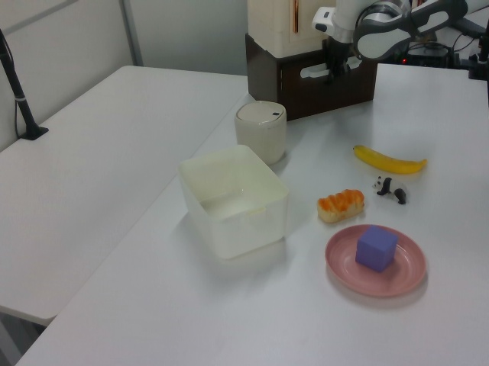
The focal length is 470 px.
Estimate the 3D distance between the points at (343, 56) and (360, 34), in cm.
19.9
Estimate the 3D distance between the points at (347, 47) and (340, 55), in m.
0.03
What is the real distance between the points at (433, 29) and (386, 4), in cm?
14.1
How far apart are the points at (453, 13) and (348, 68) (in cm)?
37.0
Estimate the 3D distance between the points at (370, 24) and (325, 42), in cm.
28.7
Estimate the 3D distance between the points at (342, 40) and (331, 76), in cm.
18.2
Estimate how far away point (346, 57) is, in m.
1.29
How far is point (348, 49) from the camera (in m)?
1.25
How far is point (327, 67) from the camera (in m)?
1.38
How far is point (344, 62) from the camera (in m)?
1.29
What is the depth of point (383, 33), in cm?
104.5
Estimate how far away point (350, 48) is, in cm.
125.5
